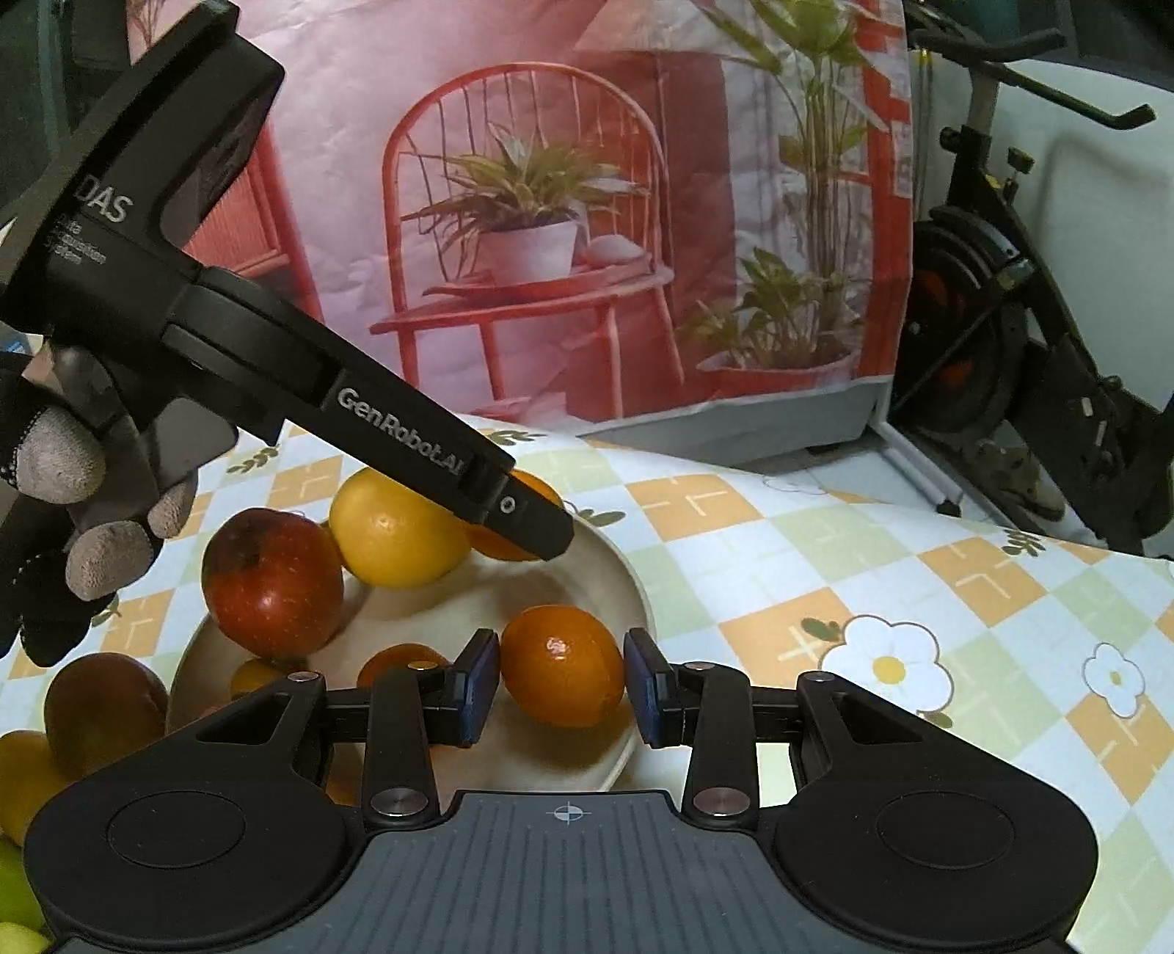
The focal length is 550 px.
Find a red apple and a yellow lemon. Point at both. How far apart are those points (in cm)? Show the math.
Red apple: at (271, 574), depth ≈ 18.2 cm
Yellow lemon: at (397, 541), depth ≈ 21.2 cm
Offset in the image plane ≈ 4.3 cm
Depth offset = 21.2 - 18.2 = 3.0 cm
Straight-line distance = √(offset in the image plane² + depth offset²) = √(4.3² + 3.0²) = 5.2 cm
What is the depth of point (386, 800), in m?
0.058
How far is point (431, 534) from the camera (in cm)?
21.8
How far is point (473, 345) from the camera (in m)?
0.789
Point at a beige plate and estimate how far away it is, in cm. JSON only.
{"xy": [519, 753], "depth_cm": 16.9}
